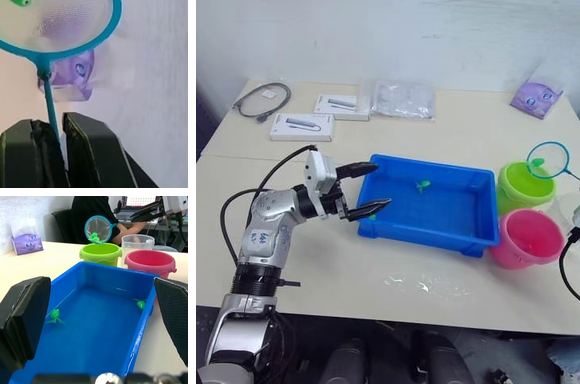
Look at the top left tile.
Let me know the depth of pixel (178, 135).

77.1 cm

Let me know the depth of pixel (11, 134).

7.6 cm

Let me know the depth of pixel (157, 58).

72.0 cm

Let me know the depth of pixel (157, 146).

78.9 cm

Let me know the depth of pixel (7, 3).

17.9 cm

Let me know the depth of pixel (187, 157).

78.4 cm

